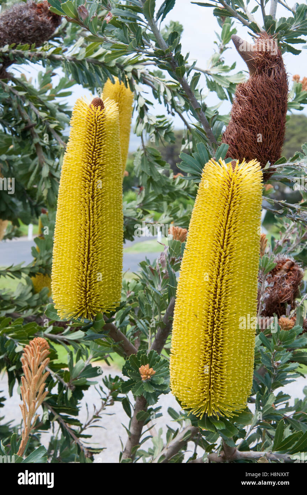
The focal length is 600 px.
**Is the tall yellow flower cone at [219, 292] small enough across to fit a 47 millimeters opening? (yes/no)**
no

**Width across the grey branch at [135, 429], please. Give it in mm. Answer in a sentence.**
Measured across, the grey branch at [135, 429] comes to 15 millimeters.

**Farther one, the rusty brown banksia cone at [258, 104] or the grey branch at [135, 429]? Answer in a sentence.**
Of the rusty brown banksia cone at [258, 104] and the grey branch at [135, 429], the one sitting further away is the grey branch.

